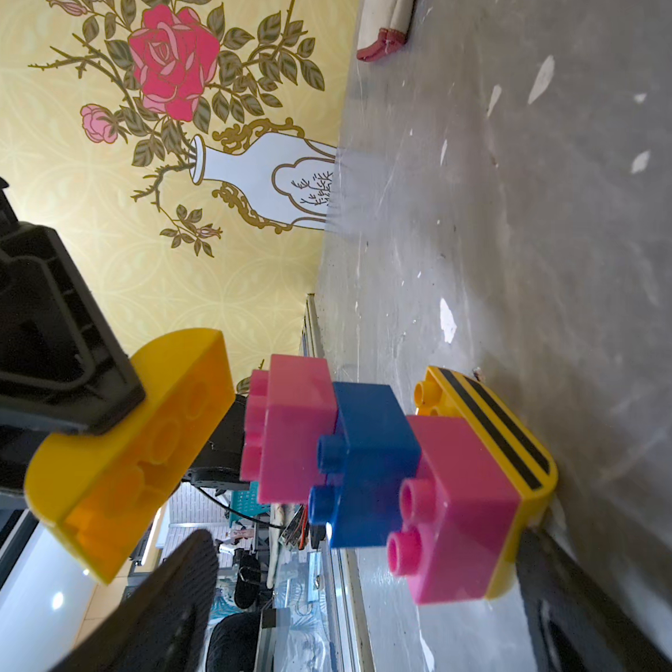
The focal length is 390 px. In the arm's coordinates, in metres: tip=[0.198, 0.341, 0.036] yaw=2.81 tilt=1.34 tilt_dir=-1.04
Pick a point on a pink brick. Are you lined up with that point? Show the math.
Pink brick: pixel (460, 508)
Going straight down, the gripper lands at: (363, 550)
Offset right in the picture ≈ 0.023 m
Offset up in the picture ≈ 0.013 m
Picture right, in the arm's axes = (cos(yaw), sin(yaw)) = (cos(2.81), sin(2.81)) = (-0.946, 0.326)
Picture up, in the arm's axes = (-sin(yaw), cos(yaw)) = (-0.326, -0.946)
Move = offset right × picture right + offset up × picture up = 0.023 × (-0.946, 0.326) + 0.013 × (-0.326, -0.946) = (-0.026, -0.005) m
New position = tip + move = (0.198, 0.341) + (-0.026, -0.005) = (0.172, 0.336) m
Distance to move = √((-0.026)² + (-0.005)²) = 0.026 m
Lined up (within 0.02 m)? 0.026 ≥ 0.02, so no
